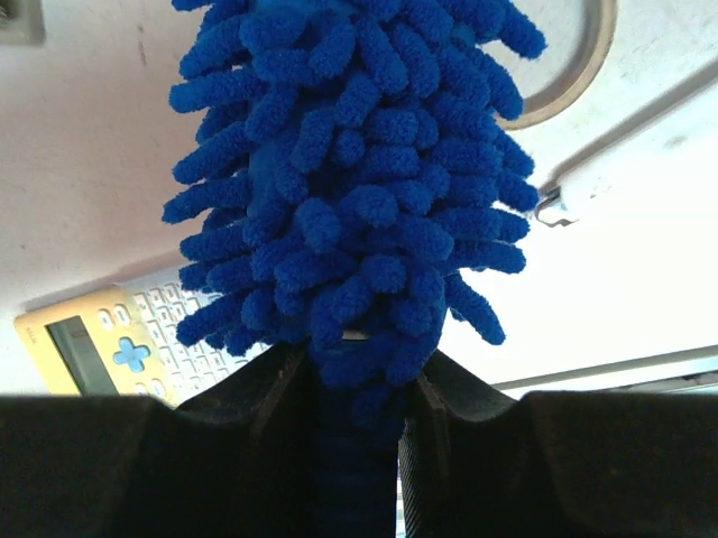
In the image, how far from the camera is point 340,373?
0.103 meters

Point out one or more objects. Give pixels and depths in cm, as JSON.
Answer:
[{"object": "blue duster", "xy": [353, 168], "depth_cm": 10.3}, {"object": "calculator", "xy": [101, 348], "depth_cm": 24.3}]

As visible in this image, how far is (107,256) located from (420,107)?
8.33 inches

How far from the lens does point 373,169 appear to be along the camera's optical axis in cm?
10.1

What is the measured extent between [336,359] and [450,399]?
0.115ft

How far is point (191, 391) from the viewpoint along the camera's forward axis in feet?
0.809

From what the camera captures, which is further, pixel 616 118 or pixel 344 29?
pixel 616 118

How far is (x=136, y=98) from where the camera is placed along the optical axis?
22.2 centimetres

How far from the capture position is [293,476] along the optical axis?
0.281 feet

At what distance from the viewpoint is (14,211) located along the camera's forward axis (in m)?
0.240

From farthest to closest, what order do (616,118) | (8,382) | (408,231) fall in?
(8,382), (616,118), (408,231)

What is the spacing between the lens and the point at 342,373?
103 mm

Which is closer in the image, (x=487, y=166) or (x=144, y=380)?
(x=487, y=166)

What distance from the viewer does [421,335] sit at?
10.2 cm

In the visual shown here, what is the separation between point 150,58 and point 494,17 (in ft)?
0.594

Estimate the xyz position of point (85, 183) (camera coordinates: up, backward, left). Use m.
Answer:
(0.046, -0.234, 0.147)

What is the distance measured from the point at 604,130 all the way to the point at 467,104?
0.149 metres

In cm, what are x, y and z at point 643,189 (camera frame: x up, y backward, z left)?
(4.0, -22.2, -14.5)
